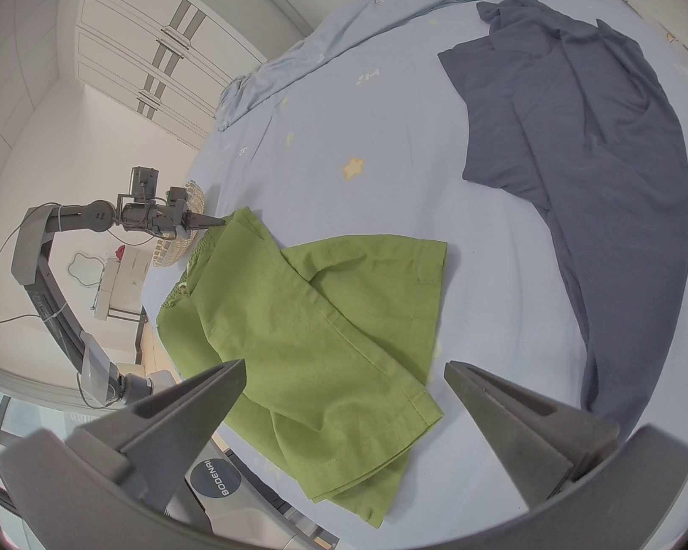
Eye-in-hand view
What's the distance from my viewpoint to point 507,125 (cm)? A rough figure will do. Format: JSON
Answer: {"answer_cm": 16}
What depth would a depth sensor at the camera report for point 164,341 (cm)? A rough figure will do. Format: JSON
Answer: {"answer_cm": 32}
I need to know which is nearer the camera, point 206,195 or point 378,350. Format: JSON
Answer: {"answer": "point 378,350"}
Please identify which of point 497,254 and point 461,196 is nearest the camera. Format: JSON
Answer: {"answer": "point 497,254"}
